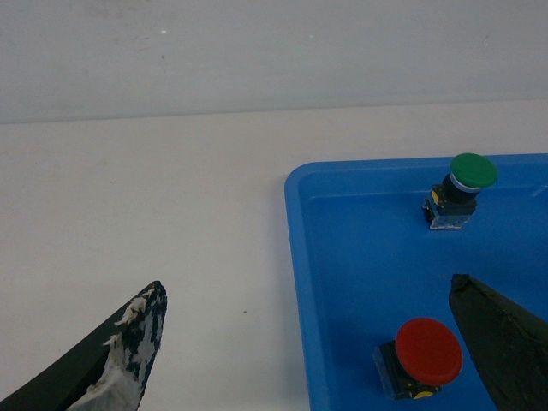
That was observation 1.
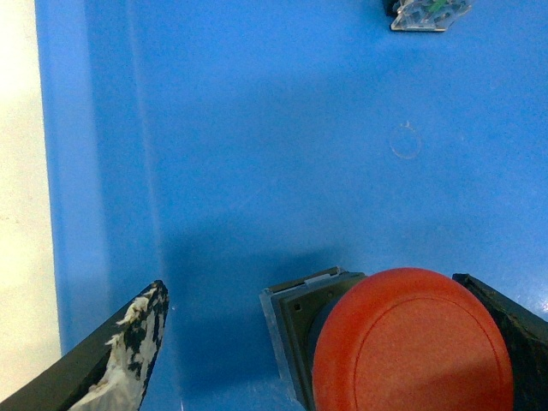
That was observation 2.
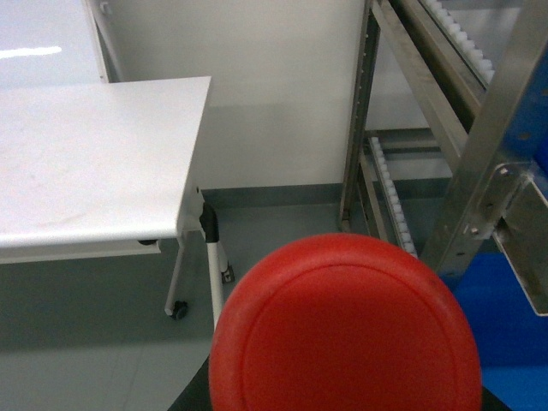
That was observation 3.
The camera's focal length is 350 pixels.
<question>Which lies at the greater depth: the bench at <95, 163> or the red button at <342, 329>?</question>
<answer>The bench.</answer>
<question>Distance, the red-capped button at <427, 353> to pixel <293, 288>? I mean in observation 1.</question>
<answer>~12.7 cm.</answer>
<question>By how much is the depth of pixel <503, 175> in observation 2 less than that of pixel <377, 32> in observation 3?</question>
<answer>69.2 cm.</answer>
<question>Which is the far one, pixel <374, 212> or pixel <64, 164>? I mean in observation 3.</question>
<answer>Pixel <374, 212>.</answer>
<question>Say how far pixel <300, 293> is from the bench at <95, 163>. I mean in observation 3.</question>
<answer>~58.7 cm.</answer>
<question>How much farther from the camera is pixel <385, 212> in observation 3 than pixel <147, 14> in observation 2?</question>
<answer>94.7 cm.</answer>
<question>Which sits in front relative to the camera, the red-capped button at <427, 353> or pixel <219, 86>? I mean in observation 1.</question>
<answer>The red-capped button at <427, 353>.</answer>
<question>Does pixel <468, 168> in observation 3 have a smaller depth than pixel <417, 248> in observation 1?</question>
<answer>No.</answer>
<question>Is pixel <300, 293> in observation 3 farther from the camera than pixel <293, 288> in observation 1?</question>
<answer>No.</answer>
